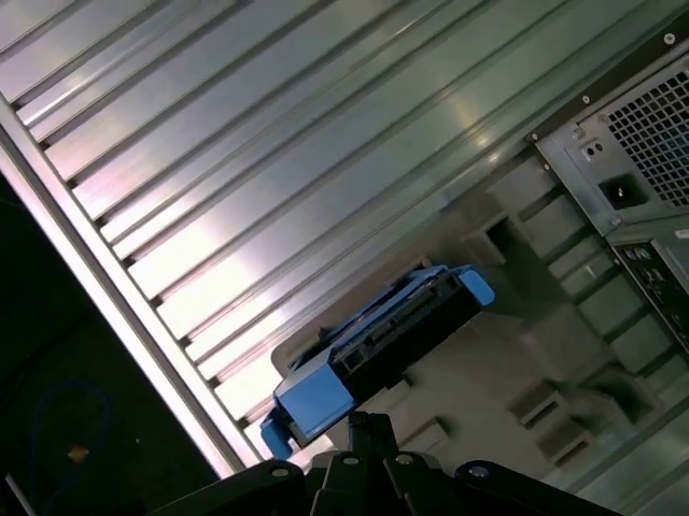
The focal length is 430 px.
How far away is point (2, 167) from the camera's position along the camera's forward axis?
1.127ft

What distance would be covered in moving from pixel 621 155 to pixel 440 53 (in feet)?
0.525

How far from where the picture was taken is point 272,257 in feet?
1.123

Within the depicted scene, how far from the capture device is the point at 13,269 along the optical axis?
46.34 inches

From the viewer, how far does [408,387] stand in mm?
324

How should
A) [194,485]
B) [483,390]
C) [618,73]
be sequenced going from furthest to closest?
[194,485], [483,390], [618,73]

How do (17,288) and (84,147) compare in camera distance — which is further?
(17,288)

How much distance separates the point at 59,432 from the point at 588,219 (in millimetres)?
1377

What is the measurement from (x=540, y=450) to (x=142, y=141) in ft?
1.310

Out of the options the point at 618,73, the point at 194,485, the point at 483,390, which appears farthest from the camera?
the point at 194,485

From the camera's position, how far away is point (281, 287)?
342mm

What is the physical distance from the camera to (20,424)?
1.160 meters

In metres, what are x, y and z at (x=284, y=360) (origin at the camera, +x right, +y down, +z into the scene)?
(-0.047, 0.076, 0.331)

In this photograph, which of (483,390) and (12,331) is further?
(12,331)

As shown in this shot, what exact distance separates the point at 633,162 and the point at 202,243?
12.41 inches

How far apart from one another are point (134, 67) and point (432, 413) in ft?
1.211

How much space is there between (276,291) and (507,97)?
24.7cm

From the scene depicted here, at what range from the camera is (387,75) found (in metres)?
0.347

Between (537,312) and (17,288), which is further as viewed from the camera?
(17,288)

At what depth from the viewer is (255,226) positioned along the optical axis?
34.5 centimetres

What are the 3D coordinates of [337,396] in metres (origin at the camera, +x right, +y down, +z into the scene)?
(-0.003, 0.056, 0.181)

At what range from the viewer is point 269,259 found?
1.123ft

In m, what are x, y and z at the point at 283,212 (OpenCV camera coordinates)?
(-0.050, -0.041, 0.345)
